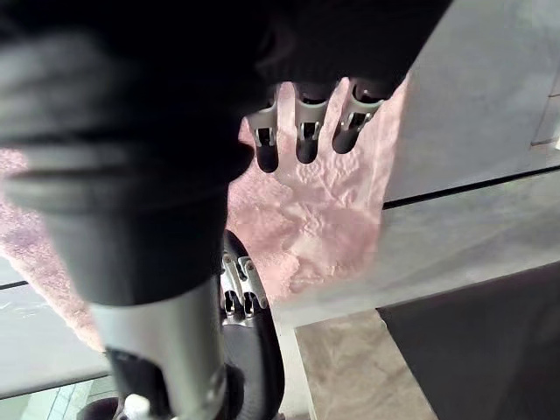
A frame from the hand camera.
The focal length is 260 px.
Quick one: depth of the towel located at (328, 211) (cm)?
34.4 cm
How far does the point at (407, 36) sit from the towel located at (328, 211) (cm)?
28.5 cm
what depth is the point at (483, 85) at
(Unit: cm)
28.8 cm
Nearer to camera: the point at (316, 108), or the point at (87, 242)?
the point at (87, 242)
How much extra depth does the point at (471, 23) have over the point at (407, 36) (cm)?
18.5 cm
